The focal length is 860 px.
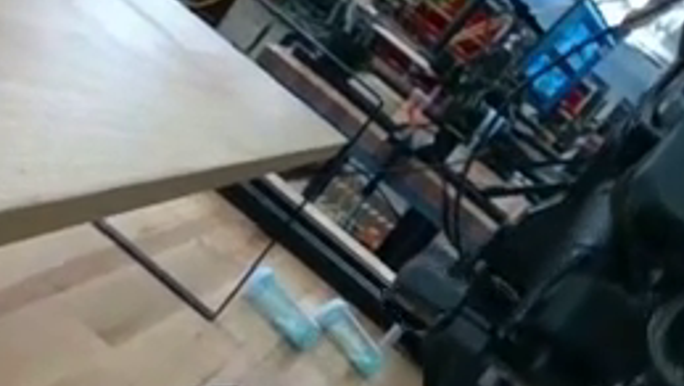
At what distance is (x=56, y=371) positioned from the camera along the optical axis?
39.8 centimetres

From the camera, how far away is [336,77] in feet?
6.710

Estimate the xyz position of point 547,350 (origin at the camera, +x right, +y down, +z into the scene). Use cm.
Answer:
(10.2, 7.8, 41.7)

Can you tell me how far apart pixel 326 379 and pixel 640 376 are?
0.805 feet

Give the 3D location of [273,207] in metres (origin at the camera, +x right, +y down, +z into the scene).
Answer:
(-0.063, 0.015, 0.797)

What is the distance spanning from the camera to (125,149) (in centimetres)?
25.7

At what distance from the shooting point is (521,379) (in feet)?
1.411

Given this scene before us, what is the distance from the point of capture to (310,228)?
819 mm

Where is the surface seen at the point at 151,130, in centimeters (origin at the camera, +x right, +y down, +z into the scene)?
(-6.2, -2.0, 28.6)

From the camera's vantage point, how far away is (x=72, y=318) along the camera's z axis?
1.465 ft

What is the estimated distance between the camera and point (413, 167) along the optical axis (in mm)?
1862

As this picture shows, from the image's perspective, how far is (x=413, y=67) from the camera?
2.234 metres

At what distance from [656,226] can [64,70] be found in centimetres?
25.4

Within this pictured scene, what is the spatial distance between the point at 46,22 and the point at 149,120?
0.054 meters

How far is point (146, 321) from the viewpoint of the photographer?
1.628ft
